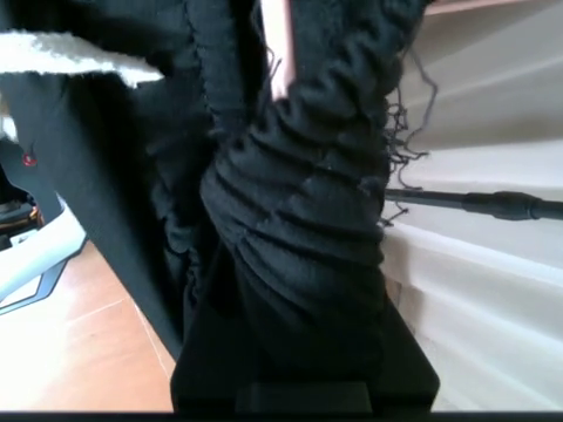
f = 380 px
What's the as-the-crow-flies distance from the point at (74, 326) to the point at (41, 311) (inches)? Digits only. 3.8
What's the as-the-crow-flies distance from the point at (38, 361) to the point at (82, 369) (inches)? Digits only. 4.7
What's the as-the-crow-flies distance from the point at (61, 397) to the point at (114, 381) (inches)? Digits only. 5.7
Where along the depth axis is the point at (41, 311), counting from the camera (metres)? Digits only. 0.966
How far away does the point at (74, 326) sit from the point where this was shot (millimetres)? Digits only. 1001
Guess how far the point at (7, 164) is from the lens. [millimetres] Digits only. 745
